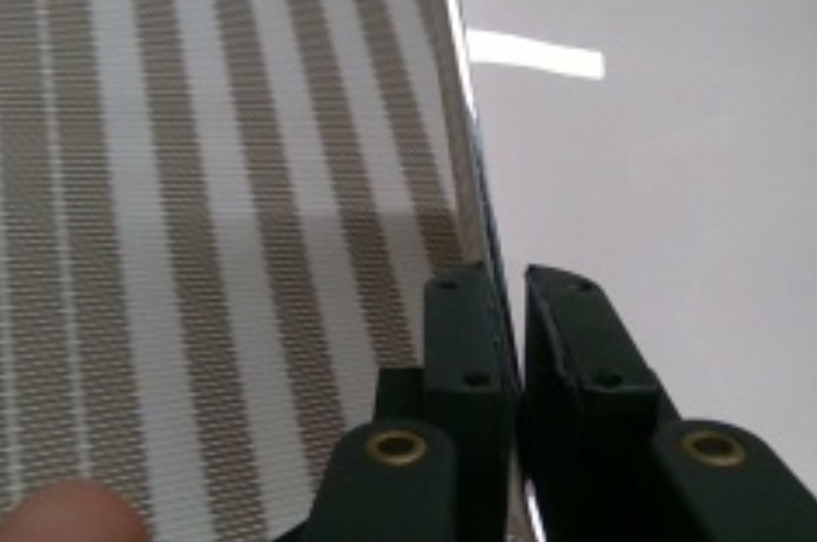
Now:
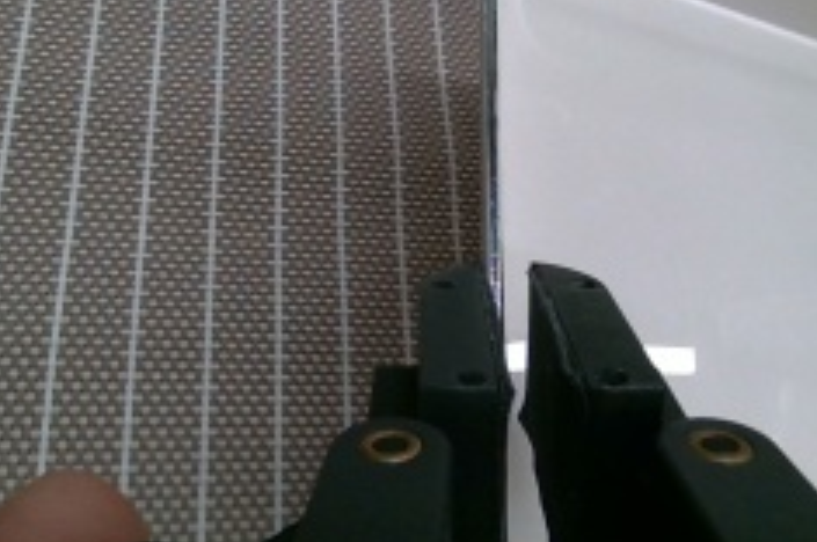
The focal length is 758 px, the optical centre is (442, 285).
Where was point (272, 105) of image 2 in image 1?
out of view
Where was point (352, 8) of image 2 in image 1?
out of view
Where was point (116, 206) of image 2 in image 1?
out of view
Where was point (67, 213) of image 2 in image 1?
out of view
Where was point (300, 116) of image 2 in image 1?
out of view
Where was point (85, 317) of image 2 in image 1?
out of view
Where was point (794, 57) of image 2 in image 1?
out of view
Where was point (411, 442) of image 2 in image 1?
on the gripper
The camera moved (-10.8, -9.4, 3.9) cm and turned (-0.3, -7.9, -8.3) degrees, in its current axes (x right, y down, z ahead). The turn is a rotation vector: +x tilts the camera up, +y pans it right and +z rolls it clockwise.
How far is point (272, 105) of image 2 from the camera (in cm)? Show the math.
Same point in image 1: out of view, so can't triangulate
Estimated depth ~ 16.2 cm
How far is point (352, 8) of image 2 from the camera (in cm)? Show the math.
Same point in image 1: out of view, so can't triangulate
Estimated depth ~ 17.8 cm
